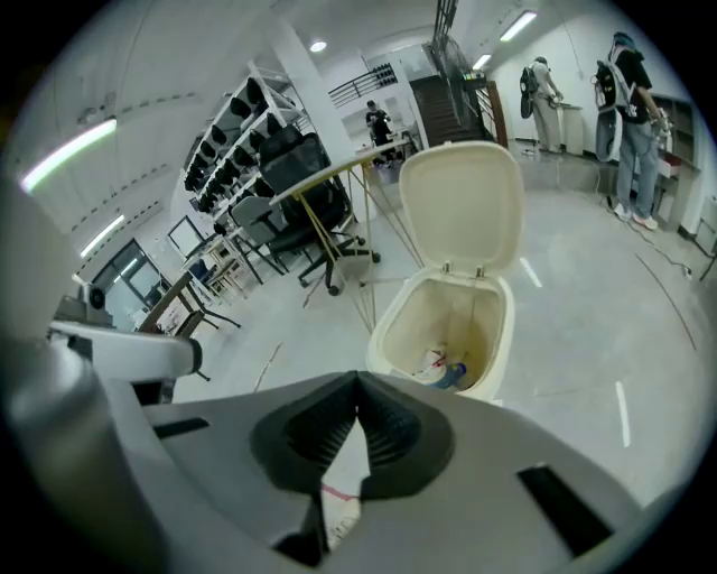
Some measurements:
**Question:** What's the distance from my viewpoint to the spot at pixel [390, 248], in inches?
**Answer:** 51 in from the camera.

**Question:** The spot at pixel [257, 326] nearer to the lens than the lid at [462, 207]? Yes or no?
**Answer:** No.

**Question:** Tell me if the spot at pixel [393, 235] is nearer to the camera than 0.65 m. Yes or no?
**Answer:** No.

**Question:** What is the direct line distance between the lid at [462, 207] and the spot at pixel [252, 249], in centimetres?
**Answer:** 177 cm or so.

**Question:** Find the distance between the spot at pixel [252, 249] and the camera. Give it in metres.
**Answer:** It's roughly 1.48 m from the lens.

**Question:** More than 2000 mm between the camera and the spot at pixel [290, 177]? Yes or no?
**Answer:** No.

